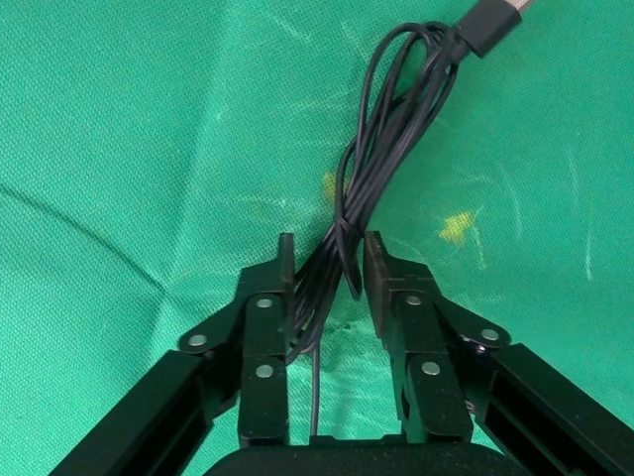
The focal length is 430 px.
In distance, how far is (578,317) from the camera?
203mm

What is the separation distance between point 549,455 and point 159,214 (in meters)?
0.13

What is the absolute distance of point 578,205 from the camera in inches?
7.55

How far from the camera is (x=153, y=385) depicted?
0.263 ft

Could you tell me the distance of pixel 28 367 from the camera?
0.15 meters

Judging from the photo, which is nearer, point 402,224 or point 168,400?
point 168,400

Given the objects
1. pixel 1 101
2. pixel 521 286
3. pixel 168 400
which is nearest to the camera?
pixel 168 400

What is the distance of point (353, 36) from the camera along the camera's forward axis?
157 millimetres

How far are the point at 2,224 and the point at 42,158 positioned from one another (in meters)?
0.03

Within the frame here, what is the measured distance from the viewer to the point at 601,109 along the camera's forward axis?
0.18m

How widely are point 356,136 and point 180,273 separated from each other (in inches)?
3.23

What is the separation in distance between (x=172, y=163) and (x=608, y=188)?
185 millimetres

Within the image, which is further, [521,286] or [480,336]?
[521,286]

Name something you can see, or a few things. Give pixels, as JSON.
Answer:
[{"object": "USB plug", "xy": [496, 14]}, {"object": "thin cord", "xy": [381, 129]}]

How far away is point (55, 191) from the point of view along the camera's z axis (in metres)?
0.14

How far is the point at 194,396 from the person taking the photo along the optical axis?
3.38 inches

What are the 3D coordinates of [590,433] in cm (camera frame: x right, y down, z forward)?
(4.5, 3.2, 7.1)

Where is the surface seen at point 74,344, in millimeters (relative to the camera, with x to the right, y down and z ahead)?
(-90, 40, 156)
